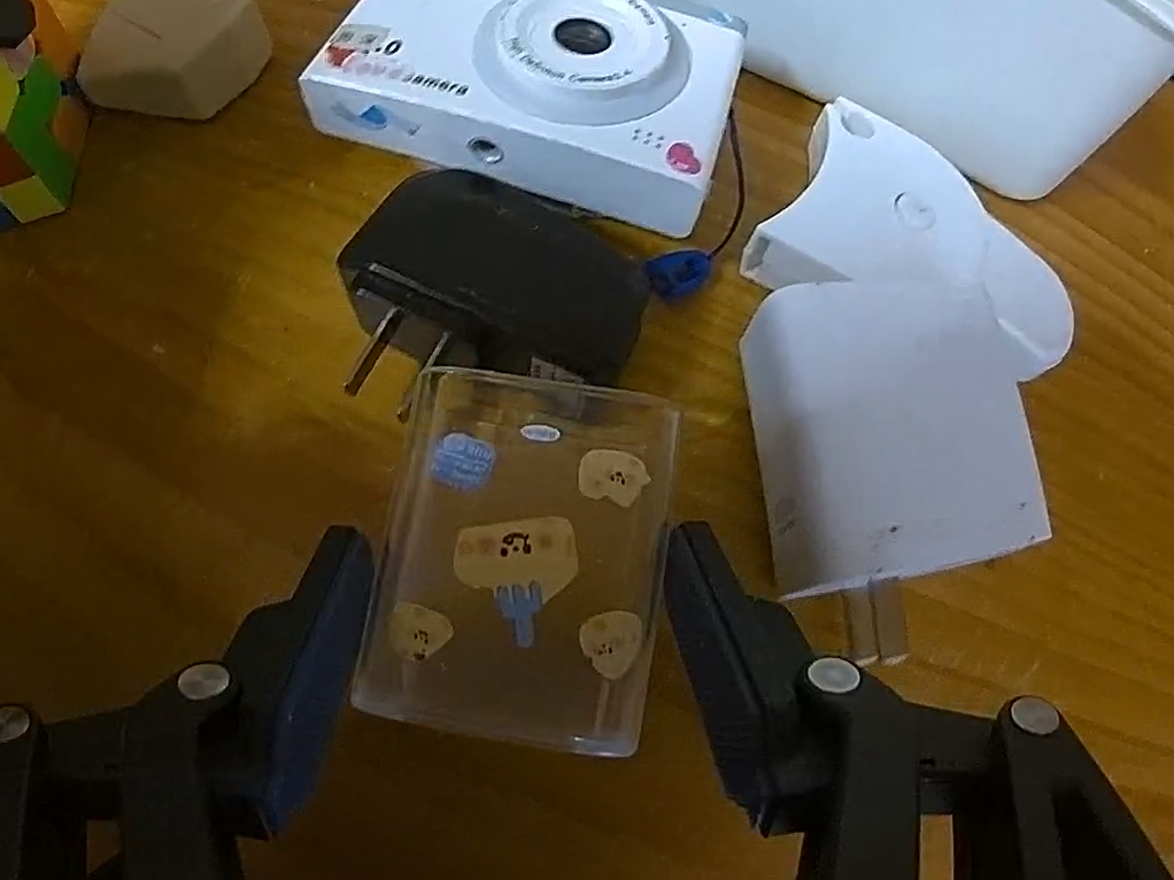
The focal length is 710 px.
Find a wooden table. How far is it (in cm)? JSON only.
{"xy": [164, 350], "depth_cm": 15.5}
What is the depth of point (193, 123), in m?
0.18
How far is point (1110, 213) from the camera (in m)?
0.17
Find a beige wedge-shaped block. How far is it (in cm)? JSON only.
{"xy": [170, 45], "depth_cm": 16.7}
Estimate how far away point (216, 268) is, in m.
0.16
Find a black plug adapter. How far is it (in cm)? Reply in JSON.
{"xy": [497, 282], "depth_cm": 13.2}
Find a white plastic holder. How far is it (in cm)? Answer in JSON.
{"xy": [878, 207], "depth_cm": 14.4}
